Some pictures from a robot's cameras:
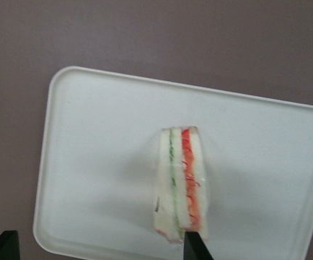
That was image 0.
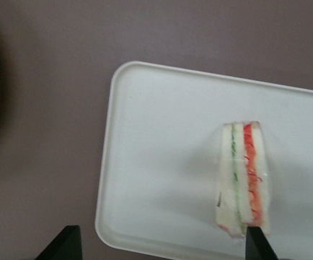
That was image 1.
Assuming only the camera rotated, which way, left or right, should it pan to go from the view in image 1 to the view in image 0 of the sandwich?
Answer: right
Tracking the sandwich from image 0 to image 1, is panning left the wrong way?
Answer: yes
